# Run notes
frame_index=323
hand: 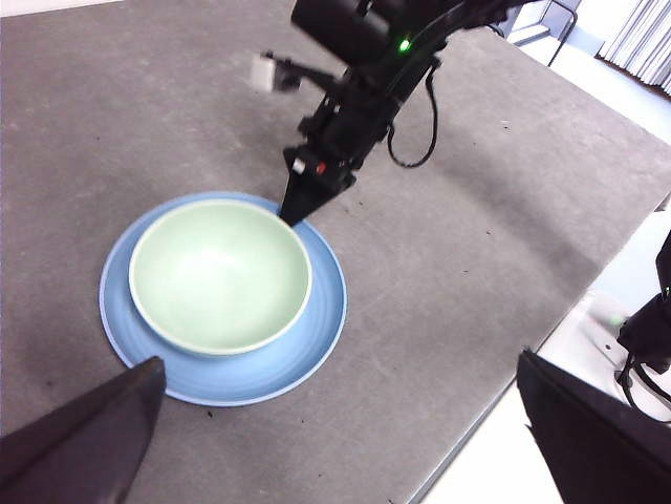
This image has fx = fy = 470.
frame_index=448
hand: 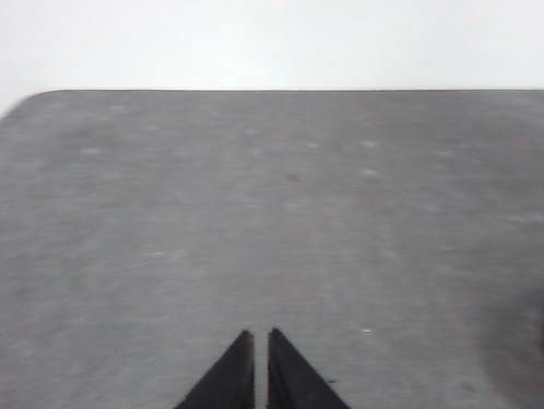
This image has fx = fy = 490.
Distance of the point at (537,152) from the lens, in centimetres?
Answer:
Approximately 54.4cm.
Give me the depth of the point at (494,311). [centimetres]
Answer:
The depth is 32.2cm.
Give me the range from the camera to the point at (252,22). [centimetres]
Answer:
Depth: 67.1cm.
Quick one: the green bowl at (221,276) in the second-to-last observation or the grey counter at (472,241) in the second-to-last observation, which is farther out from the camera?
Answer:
My answer is the grey counter.
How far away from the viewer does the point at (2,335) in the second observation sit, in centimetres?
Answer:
29.3cm from the camera.
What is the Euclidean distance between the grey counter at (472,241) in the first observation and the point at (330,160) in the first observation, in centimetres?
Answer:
I get 23.3cm.
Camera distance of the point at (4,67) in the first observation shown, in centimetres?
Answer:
Approximately 58.3cm.
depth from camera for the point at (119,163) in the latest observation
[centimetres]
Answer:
Roughly 50.4cm.
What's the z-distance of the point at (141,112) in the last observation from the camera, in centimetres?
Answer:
The depth is 63.6cm.
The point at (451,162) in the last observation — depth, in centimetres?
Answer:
The camera is 51.9cm from the point at (451,162) in the last observation.
